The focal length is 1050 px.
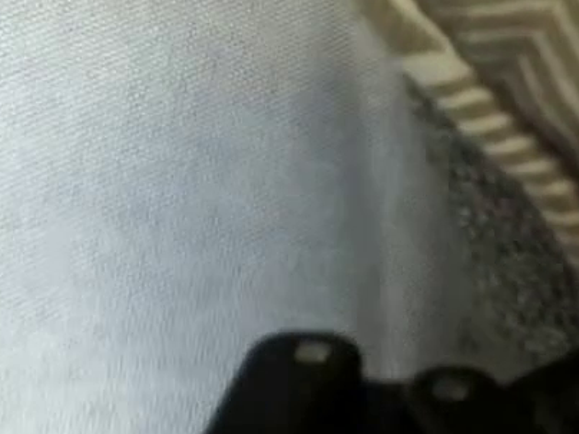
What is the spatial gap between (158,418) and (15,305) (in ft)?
0.135

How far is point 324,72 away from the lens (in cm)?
28.0

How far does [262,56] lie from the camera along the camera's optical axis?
0.902 ft

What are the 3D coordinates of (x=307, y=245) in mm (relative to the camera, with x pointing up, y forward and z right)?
(-7, 273, 5)

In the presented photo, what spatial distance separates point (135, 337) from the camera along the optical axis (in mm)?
258

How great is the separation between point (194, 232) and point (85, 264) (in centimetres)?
2.6

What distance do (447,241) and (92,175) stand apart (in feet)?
0.306

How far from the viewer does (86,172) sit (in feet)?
0.847

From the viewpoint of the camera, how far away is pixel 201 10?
27.1 cm

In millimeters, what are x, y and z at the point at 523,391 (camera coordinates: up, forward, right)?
(-20, 117, 27)

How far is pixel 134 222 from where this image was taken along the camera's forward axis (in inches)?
10.26

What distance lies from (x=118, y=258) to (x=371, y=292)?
64mm

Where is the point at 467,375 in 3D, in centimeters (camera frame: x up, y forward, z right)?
(-1.9, 12.3, 2.1)

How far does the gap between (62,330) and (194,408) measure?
0.035 metres

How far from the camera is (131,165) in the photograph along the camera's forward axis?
0.858ft

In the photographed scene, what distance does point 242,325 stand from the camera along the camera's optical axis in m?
0.266

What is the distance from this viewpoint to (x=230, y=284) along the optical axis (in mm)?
266

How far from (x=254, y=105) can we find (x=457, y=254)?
0.223 ft
